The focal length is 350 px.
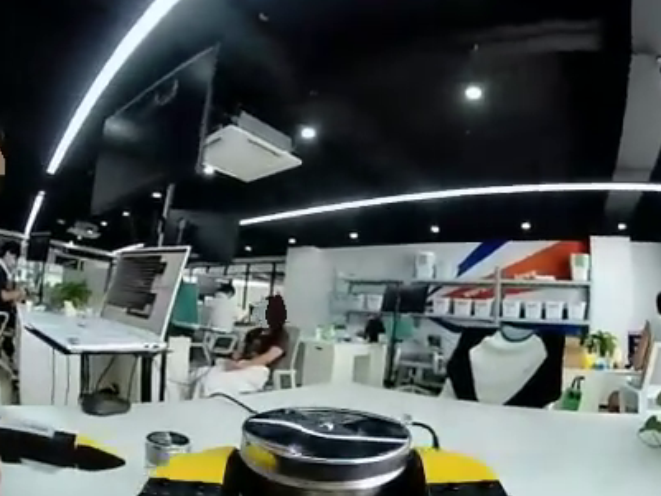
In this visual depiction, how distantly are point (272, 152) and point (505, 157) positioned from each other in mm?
2483

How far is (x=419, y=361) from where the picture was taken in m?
4.412

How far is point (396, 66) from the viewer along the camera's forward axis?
2.513 meters

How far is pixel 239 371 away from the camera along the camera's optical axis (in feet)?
7.087

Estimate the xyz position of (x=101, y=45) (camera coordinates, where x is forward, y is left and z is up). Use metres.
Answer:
(2.086, 1.879, 1.797)

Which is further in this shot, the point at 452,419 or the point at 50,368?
the point at 50,368

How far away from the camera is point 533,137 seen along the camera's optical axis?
2967 mm

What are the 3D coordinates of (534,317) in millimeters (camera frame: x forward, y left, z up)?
(4083, -2789, -858)

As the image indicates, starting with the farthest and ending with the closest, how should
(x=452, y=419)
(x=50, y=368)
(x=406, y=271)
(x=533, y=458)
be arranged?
(x=406, y=271) > (x=50, y=368) > (x=452, y=419) > (x=533, y=458)

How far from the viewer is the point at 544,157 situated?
10.576ft

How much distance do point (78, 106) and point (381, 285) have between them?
4942 millimetres

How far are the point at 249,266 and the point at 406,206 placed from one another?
285.8 cm

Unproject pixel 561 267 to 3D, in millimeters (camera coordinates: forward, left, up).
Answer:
(4240, -3336, -178)

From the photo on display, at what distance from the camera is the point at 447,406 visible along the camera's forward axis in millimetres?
894

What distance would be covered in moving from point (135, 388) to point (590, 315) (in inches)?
199.50

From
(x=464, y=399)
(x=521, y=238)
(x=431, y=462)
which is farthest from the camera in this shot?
(x=521, y=238)

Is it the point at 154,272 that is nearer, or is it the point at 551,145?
the point at 154,272

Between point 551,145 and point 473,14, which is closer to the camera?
point 473,14

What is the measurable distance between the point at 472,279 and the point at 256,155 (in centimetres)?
365.9

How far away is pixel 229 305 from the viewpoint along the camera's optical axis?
4102 millimetres

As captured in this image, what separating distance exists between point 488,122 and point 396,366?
10.627 feet

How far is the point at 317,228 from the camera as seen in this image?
233.26 inches

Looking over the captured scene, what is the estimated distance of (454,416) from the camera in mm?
781
